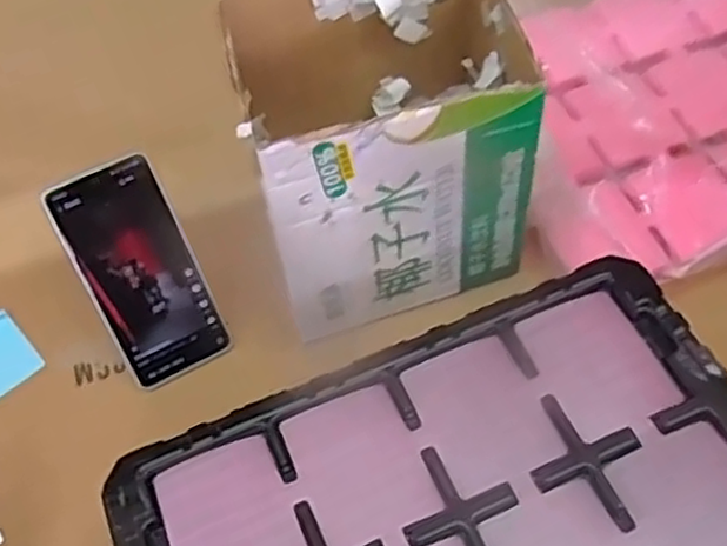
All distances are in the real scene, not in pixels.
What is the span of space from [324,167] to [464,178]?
4.27 inches

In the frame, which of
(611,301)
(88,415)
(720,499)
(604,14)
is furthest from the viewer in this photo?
(604,14)

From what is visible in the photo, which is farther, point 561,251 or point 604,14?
point 604,14

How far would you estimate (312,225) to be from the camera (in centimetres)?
53.6

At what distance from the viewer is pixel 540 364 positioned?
1.764ft

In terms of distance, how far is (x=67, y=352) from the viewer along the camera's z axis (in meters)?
0.66

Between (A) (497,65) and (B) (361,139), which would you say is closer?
(B) (361,139)

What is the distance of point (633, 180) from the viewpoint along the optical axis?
67.5 centimetres

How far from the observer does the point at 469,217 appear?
591 millimetres

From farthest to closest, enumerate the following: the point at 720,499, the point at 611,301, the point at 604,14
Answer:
the point at 604,14 → the point at 611,301 → the point at 720,499

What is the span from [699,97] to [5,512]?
64.3cm

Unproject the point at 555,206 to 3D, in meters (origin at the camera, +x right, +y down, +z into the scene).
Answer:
(0.144, -0.050, 0.628)

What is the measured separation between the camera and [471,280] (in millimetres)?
658

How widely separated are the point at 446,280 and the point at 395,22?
0.636 feet

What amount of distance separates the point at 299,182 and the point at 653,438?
260 mm

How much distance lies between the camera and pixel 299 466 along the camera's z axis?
1.663 feet

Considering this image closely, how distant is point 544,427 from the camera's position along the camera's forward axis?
51.2cm

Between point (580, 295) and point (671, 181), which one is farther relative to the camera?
point (671, 181)

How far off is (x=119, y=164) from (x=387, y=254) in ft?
0.65

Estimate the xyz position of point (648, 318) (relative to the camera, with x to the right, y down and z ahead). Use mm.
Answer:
(185, 29, 545)

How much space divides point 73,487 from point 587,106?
1.681ft

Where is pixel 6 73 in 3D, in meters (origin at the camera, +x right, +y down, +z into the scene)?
(-0.369, -0.206, 0.858)

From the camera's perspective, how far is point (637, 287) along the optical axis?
55.4cm
